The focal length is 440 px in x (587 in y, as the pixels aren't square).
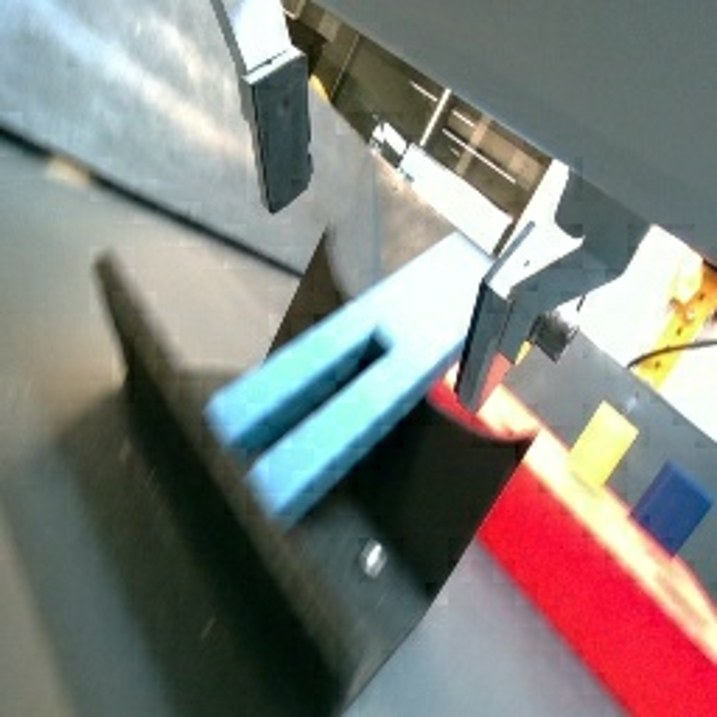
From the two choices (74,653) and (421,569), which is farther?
(421,569)

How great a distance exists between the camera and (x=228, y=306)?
29.2cm

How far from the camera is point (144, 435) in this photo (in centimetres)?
15.1

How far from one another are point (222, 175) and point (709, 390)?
145.2cm

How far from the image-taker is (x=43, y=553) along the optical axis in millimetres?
103

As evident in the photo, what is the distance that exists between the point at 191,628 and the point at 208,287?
0.21 metres

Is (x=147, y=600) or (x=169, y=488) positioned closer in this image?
(x=147, y=600)

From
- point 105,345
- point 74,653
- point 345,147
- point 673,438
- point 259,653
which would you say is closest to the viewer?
point 74,653

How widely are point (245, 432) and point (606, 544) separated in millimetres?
218

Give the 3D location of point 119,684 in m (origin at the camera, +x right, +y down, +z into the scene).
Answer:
(-0.050, 0.053, 0.094)

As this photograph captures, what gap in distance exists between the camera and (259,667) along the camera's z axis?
0.12 meters

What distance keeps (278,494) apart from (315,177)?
0.46 metres

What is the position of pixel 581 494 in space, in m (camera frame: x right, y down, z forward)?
(0.162, 0.072, 0.306)

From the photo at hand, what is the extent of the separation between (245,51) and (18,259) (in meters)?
0.12

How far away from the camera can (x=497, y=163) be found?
3.36 m

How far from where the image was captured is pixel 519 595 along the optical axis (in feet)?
0.85

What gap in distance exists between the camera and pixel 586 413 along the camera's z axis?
21.18 inches

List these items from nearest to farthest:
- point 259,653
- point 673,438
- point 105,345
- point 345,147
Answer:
1. point 259,653
2. point 105,345
3. point 673,438
4. point 345,147

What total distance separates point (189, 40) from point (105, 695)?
401 millimetres

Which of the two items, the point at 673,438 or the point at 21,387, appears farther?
the point at 673,438

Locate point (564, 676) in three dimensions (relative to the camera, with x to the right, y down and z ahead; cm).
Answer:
(11.0, 12.3, 22.4)

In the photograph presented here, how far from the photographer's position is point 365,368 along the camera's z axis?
183mm

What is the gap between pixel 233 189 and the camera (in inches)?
15.96
